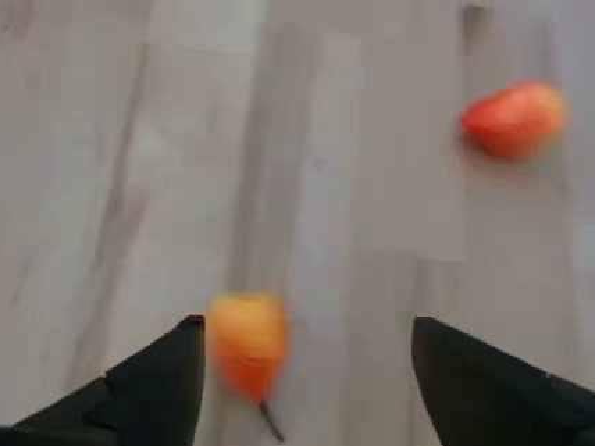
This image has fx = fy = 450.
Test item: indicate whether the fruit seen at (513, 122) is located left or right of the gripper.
right
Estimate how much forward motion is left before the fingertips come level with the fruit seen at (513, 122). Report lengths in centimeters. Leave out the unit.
8.3
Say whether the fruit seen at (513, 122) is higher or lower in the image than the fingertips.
higher
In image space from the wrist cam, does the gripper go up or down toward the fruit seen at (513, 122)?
up
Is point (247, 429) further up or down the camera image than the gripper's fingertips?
down
